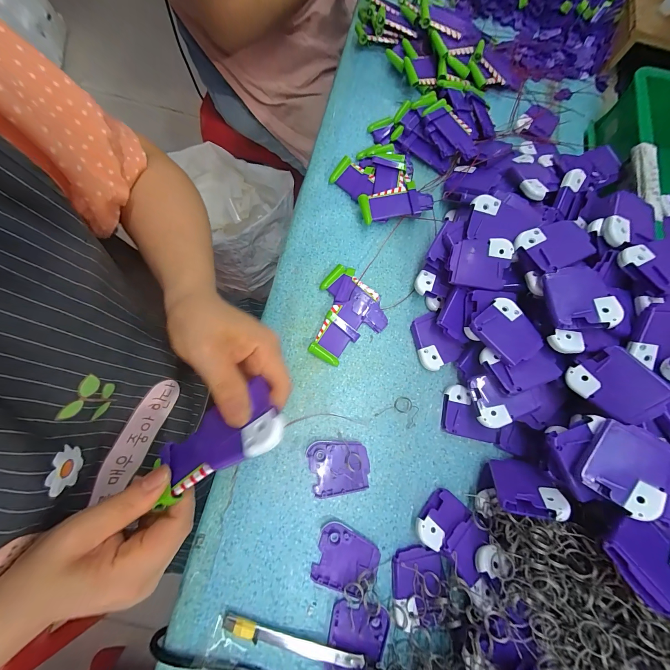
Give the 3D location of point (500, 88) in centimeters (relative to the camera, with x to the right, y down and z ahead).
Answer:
(24.3, -36.3, 43.5)

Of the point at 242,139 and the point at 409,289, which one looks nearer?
the point at 409,289

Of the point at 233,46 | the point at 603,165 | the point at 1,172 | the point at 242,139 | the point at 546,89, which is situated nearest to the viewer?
the point at 1,172

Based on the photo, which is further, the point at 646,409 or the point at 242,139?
the point at 242,139

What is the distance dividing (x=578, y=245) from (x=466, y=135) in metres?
0.210

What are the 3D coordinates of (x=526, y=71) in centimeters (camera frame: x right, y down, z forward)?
(28.9, -39.8, 44.5)

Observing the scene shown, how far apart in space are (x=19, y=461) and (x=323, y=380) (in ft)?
0.768

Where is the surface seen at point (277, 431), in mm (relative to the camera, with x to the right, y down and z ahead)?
(-37, 63, 191)

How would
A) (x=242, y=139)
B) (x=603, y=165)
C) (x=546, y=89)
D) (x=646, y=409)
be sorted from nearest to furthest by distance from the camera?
(x=646, y=409), (x=603, y=165), (x=546, y=89), (x=242, y=139)

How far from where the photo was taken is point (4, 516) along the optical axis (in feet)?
0.595

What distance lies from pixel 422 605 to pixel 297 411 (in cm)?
20.8

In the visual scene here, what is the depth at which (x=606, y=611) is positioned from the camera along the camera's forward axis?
220 mm

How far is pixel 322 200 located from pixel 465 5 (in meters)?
0.435

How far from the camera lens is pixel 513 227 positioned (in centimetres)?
30.8

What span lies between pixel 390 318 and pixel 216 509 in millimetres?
270

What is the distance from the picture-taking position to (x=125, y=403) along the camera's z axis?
0.256 m

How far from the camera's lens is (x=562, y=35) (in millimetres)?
450

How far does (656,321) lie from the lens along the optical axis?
0.254 meters

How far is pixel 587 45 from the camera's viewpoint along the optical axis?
447 millimetres

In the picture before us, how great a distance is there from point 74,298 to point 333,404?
23.7 cm

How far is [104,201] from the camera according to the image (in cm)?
23.4

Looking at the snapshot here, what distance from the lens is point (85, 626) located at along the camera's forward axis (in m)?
0.602

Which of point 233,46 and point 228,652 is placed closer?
point 228,652
